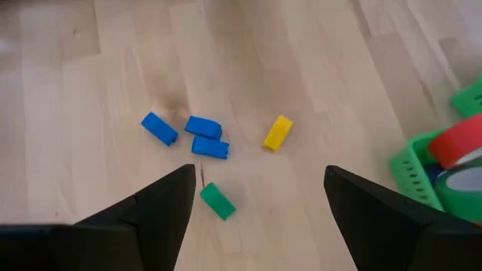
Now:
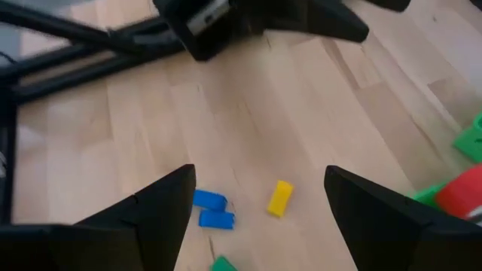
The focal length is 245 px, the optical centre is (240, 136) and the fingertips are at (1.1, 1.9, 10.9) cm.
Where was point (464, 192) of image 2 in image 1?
[458, 138]
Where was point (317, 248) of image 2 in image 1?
[308, 184]
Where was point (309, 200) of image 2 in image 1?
[306, 139]
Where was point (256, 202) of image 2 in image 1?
[252, 133]
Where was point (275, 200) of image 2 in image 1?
[272, 135]
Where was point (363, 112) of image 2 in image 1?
[370, 61]
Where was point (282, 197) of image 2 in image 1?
[280, 133]
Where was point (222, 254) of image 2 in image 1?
[213, 181]
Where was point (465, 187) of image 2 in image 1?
[460, 134]
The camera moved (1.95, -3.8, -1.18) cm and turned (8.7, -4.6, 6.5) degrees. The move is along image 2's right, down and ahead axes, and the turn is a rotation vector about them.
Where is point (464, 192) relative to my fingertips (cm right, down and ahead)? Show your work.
In image 1: (458, 138)
Lens distortion: small
With the camera's turn undone = (458, 138) rotated by (-8.7, 4.6, -6.5) degrees = (498, 149)
Parallax in y = 149 − 192 = -43 px
Pixels from centre = 149 − 136 = 13 px
Depth = (focal length × move down − pixels from centre × move ahead) / parallax = (245 × (-3.8) − 13 × (-1.18)) / (-43) = (-931 − (-15.34)) / (-43) = -915.66 / (-43) = 21.3 cm
Right of the camera ≈ 19.7 cm
Down from the camera ≈ 5.0 cm
Offset = (right, down, depth) − fingertips = (19.7, 5.0, 21.3) − (1.1, 1.9, 10.9) = (18.6, 3.1, 10.4) cm
Would closing now pinch that exact spot? no
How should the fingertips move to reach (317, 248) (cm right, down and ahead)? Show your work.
In image 1: (308, 184)
Lens distortion: small
With the camera's turn undone = (308, 184) rotated by (-8.7, 4.6, -6.5) degrees = (341, 216)
Parallax in y = 216 − 248 = -32 px
Pixels from centre = 216 − 136 = 80 px
Depth = (focal length × move down − pixels from centre × move ahead) / parallax = (245 × (-3.8) − 80 × (-1.18)) / (-32) = (-931 − (-94.4)) / (-32) = -836.6 / (-32) = 26.1 cm
Right of the camera ≈ 8.3 cm
Down from the camera ≈ 12.2 cm
Offset = (right, down, depth) − fingertips = (8.3, 12.2, 26.1) − (1.1, 1.9, 10.9) = (7.2, 10.3, 15.2) cm
Would closing now pinch that exact spot? no
